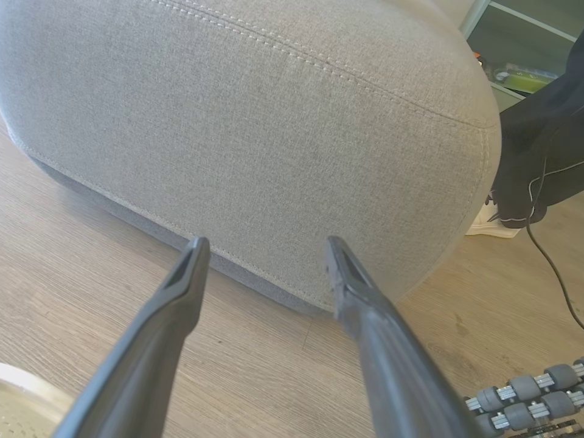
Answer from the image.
From this vantage point, how far off is the point at <434, 154>?
[A] 108 mm
[B] 220 mm
Answer: [B] 220 mm
Distance of the point at <14, 166> from the lens?
[A] 476 mm
[B] 143 mm
[C] 214 mm
[D] 319 mm
Answer: [A] 476 mm
depth of the point at <545, 171>
[A] 318 mm
[B] 1230 mm
[C] 2419 mm
[D] 625 mm
Answer: [D] 625 mm
